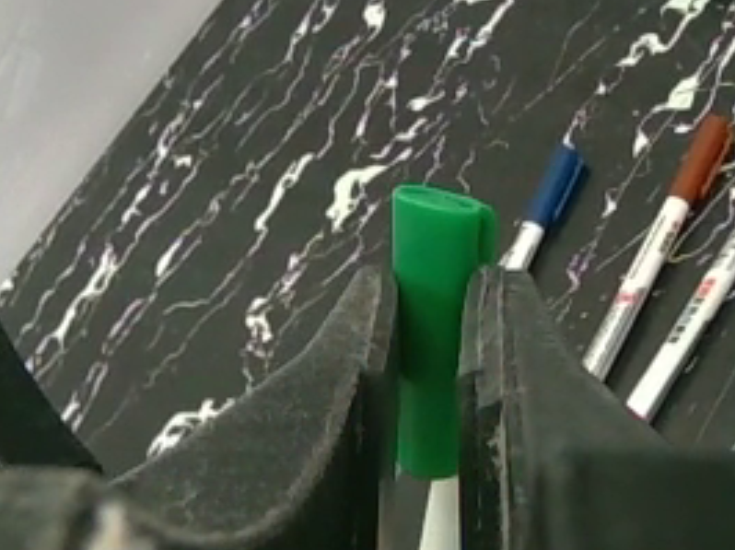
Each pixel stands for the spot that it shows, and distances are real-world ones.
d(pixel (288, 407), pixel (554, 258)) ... 37.9 cm.
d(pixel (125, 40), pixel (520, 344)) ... 72.4 cm.
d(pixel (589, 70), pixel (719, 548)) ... 50.2 cm.
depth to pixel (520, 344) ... 10.9 cm.
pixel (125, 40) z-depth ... 78.7 cm.
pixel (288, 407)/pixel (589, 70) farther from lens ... Pixel (589, 70).
